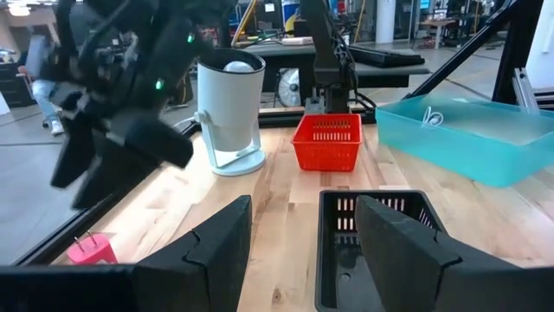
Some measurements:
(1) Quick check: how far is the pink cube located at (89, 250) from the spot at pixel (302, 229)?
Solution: ~9.2 in.
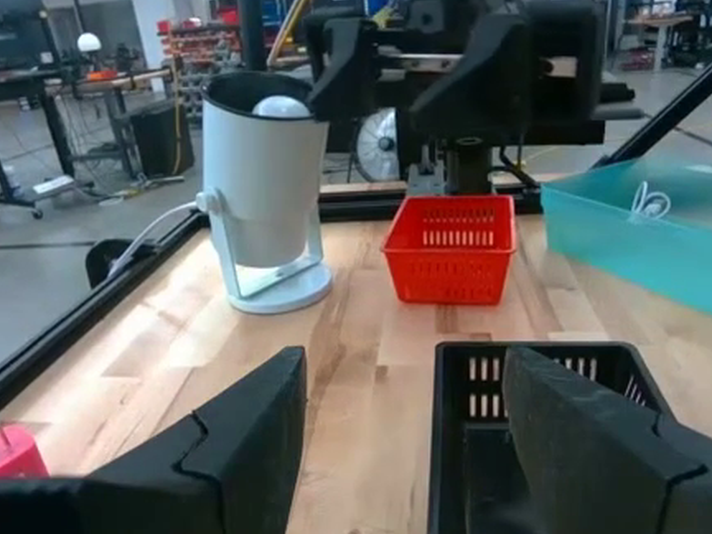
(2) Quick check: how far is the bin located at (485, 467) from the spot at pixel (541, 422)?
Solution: ~9.1 in.
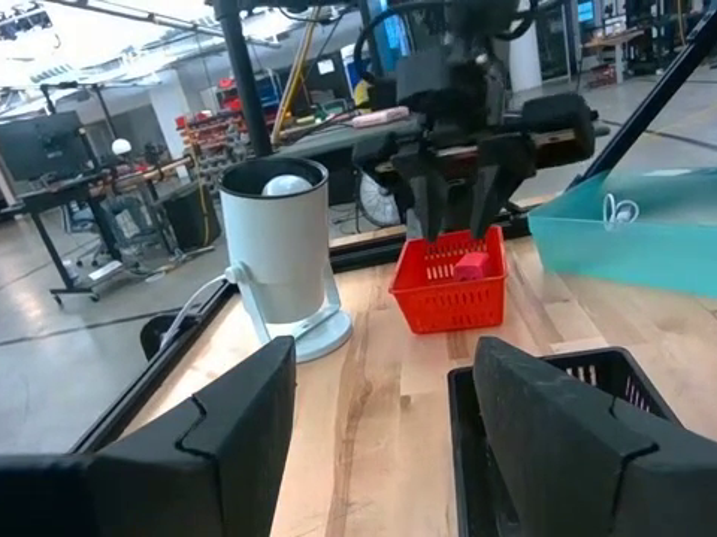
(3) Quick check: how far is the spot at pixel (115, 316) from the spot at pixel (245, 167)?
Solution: ~125.1 in.
